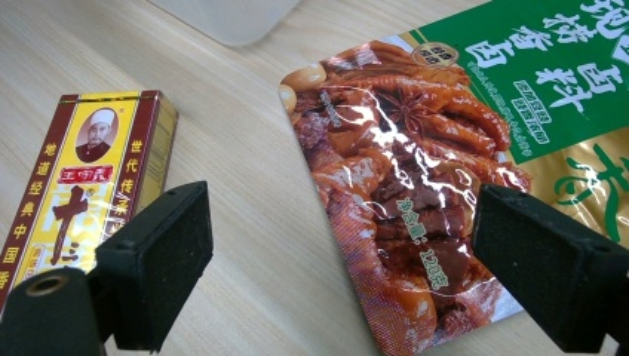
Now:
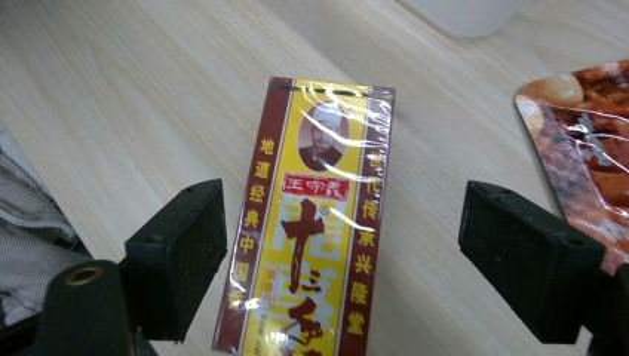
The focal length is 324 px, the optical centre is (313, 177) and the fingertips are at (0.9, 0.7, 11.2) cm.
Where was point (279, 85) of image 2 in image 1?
[67, 100]
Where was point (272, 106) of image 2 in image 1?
[59, 117]
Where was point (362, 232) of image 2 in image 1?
[118, 204]
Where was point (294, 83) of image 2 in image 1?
[80, 97]
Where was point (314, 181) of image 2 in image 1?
[85, 171]
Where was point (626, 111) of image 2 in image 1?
[352, 83]
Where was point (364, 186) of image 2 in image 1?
[124, 168]
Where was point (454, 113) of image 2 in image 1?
[232, 106]
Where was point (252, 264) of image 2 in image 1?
[22, 247]
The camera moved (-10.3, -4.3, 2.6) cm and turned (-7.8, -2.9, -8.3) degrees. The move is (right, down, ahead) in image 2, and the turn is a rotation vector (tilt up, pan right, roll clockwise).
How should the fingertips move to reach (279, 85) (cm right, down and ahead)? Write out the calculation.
Same point in image 1: (67, 100)
Lens distortion: small
Without the rotation = (67, 100) rotated by (7.8, 2.9, 8.3) degrees = (97, 21)
Parallax in x = 97 - 279 = -182 px
Pixels from centre = 97 - 313 = -216 px
Depth = (focal length * move right - pixels from centre * move ahead) / parallax = (324 * (-10.3) - (-216) * 2.6) / (-182) = (-3337.2 - (-561.6)) / (-182) = -2775.6 / (-182) = 15.3 cm
Right of the camera = (x - centre x) * depth / focal length = (279 - 313) * 15.3 / 324 = -1.6 cm
Down from the camera = (y - centre y) * depth / focal length = (85 - 177) * 15.3 / 324 = -4.3 cm
Offset = (right, down, depth) - fingertips = (-1.6, -4.3, 15.3) - (0.9, 0.7, 11.2) = (-2.5, -5.0, 4.1) cm
Between the fingers? no
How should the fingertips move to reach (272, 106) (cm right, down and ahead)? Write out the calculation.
Same point in image 1: (59, 117)
Lens distortion: small
Without the rotation = (59, 117) rotated by (7.8, 2.9, 8.3) degrees = (89, 38)
Parallax in x = 89 - 272 = -183 px
Pixels from centre = 89 - 313 = -224 px
Depth = (focal length * move right - pixels from centre * move ahead) / parallax = (324 * (-10.3) - (-224) * 2.6) / (-183) = (-3337.2 - (-582.4)) / (-183) = -2754.8 / (-183) = 15.1 cm
Right of the camera = (x - centre x) * depth / focal length = (272 - 313) * 15.1 / 324 = -1.9 cm
Down from the camera = (y - centre y) * depth / focal length = (106 - 177) * 15.1 / 324 = -3.3 cm
Offset = (right, down, depth) - fingertips = (-1.9, -3.3, 15.1) - (0.9, 0.7, 11.2) = (-2.8, -4.0, 3.9) cm
Between the fingers? no
